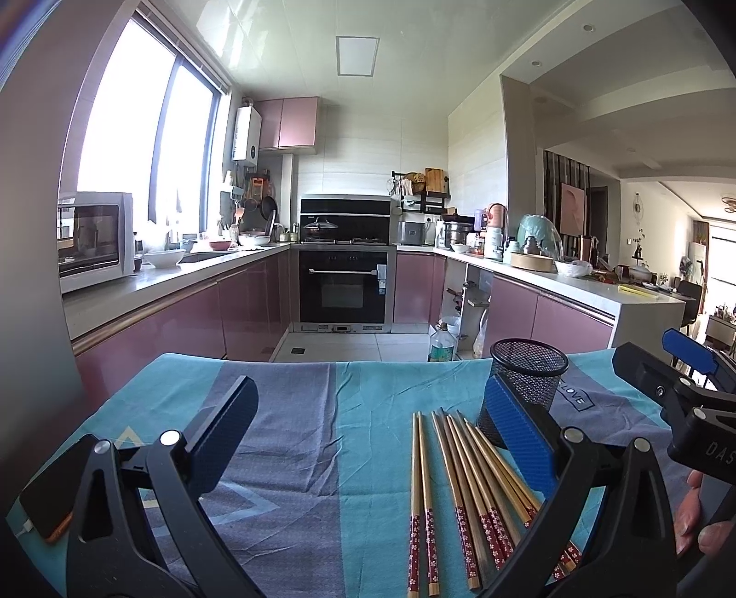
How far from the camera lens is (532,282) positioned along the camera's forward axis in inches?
38.36

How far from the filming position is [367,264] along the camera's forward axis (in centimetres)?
234.2

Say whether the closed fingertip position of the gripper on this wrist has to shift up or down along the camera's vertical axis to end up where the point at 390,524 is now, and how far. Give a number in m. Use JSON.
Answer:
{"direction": "down", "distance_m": 0.134}

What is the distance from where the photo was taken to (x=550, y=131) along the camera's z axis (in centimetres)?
228.5

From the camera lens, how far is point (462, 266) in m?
1.87

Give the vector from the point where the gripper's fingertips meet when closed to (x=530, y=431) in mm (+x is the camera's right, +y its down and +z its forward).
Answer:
(51, 8, -59)

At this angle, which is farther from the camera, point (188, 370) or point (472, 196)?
point (472, 196)

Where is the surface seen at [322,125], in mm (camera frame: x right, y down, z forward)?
(-490, -1744, 2495)

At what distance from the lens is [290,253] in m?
2.28

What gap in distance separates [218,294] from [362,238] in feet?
5.93

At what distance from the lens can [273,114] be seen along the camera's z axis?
2.20m

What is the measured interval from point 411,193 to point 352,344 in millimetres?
1564

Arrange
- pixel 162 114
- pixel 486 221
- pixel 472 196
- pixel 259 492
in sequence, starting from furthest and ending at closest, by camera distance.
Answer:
pixel 472 196
pixel 486 221
pixel 162 114
pixel 259 492

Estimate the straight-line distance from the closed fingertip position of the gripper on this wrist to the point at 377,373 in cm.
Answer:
26.3

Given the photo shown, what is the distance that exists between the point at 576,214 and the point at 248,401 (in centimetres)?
407.6

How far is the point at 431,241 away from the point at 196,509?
2668mm

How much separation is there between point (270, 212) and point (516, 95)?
7.790 ft

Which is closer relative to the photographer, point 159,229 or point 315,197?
point 159,229

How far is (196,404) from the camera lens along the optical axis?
0.28 m

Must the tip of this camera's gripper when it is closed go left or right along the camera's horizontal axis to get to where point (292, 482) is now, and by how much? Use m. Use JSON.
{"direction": "left", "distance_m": 0.065}

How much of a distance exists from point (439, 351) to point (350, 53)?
7.280ft

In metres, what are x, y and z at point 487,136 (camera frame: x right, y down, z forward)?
(0.904, -1.225, 1.792)

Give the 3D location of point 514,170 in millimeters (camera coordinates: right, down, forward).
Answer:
(974, -849, 1597)

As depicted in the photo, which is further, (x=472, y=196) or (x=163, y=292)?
(x=472, y=196)

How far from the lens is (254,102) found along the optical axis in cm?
213.7

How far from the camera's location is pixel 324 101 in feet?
7.59

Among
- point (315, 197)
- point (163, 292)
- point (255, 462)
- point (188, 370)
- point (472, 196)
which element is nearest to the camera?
point (255, 462)
